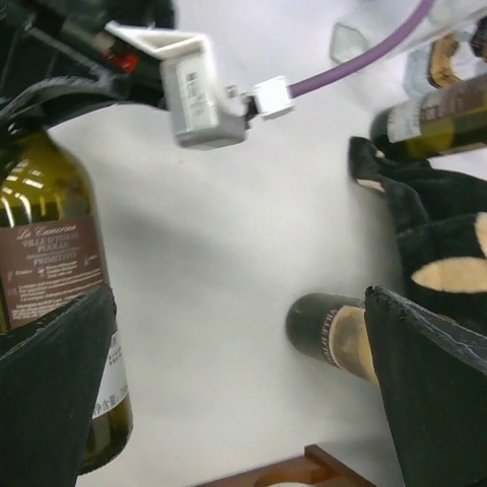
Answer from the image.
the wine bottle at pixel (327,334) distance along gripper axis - 0.123 m
